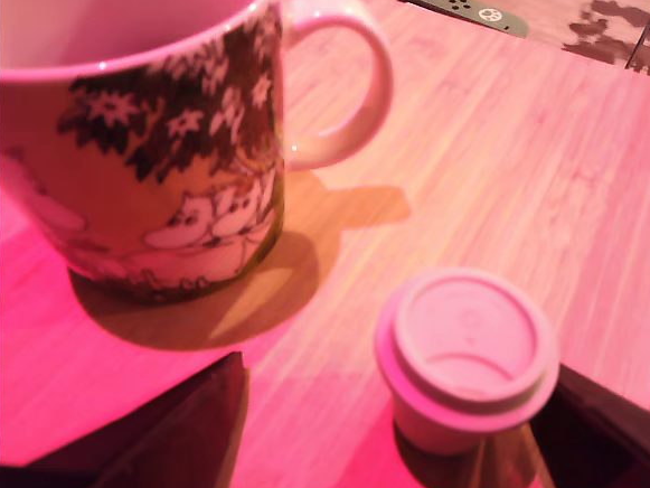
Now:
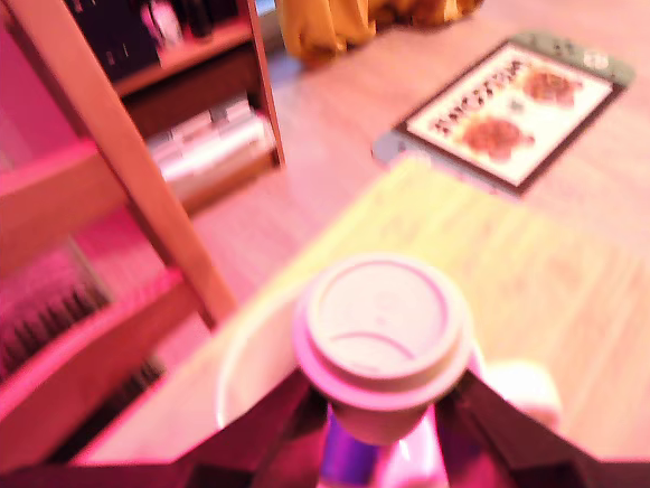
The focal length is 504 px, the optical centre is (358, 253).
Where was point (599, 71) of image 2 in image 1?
[492, 22]
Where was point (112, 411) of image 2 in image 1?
out of view
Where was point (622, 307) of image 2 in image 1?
[488, 71]
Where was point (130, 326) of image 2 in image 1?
out of view
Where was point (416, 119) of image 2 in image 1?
hidden
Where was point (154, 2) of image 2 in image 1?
out of view
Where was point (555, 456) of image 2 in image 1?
on the gripper
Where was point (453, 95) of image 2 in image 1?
hidden
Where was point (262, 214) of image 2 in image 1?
hidden
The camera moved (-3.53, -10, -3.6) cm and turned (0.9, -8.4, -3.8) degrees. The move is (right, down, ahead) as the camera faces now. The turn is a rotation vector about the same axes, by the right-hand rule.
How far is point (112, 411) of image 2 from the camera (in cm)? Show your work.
Match in image 1: out of view, so can't triangulate
Depth by eye: about 51.1 cm
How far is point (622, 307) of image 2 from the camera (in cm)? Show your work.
Match in image 1: (488, 71)
Lens distortion: small
With the camera's turn undone = (488, 71) rotated by (-0.9, 8.4, 3.8) degrees = (582, 83)
Shift in y = 83 - 307 = -224 px
Pixels from centre = 83 - 253 = -170 px
Depth = (focal length * move down - pixels from centre * move ahead) / shift = (504 * (-10) - (-170) * (-3.6)) / (-224) = (-5040 - 612) / (-224) = -5652 / (-224) = 25.2 cm
